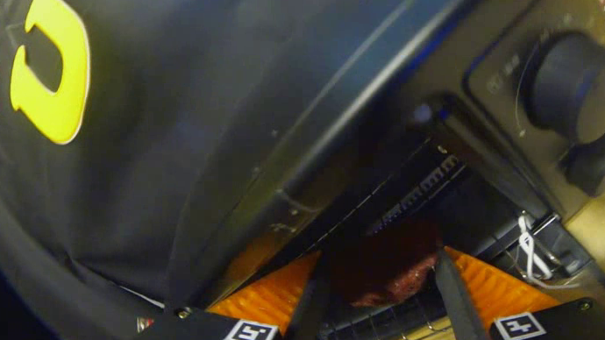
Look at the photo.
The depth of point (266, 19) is 337 millimetres.
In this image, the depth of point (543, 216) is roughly 110 millimetres.
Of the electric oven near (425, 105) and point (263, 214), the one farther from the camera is point (263, 214).
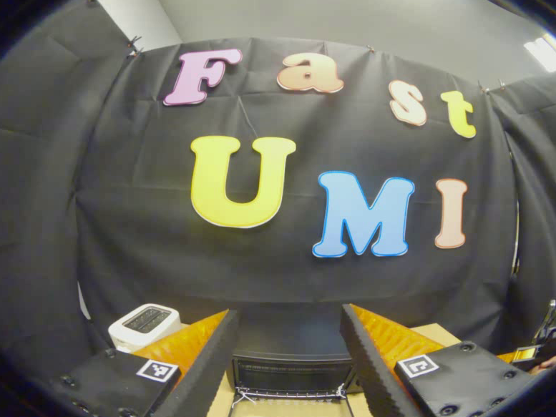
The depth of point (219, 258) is 729 millimetres.
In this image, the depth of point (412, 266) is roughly 733 millimetres.
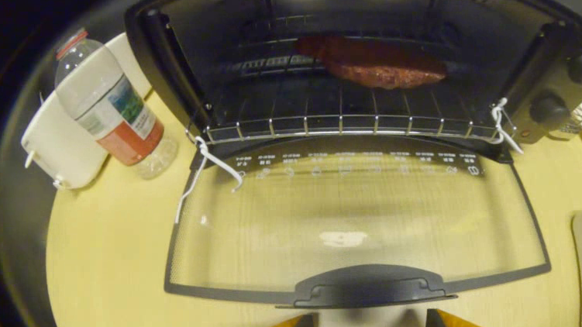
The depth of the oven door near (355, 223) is 179 millimetres.
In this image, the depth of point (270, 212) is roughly 201 millimetres.
